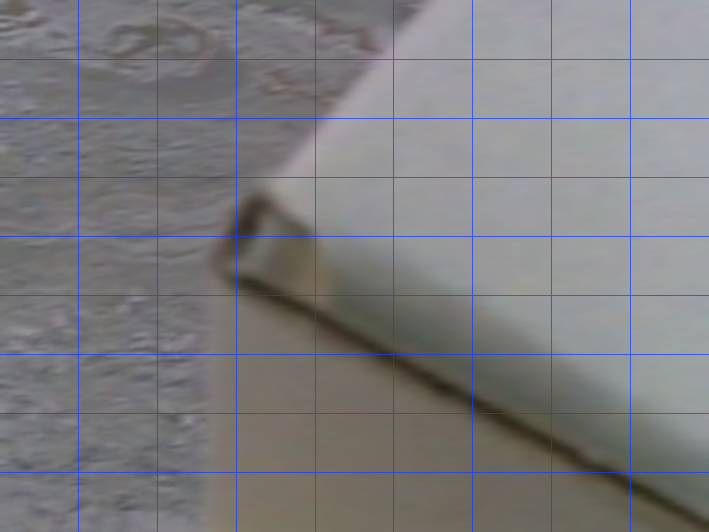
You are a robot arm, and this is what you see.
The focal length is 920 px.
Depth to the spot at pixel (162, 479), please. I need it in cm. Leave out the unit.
15.0
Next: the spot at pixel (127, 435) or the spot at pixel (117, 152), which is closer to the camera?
spot at pixel (127, 435)
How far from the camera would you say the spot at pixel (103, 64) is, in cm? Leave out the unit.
19.1
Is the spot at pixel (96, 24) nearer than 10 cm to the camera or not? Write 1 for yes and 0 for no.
0
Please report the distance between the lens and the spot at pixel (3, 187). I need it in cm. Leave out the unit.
17.3
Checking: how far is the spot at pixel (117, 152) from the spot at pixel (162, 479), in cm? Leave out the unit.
6.7
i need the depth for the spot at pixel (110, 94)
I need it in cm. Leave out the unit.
18.8
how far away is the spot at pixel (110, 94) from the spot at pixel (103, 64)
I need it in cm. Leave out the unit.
0.8
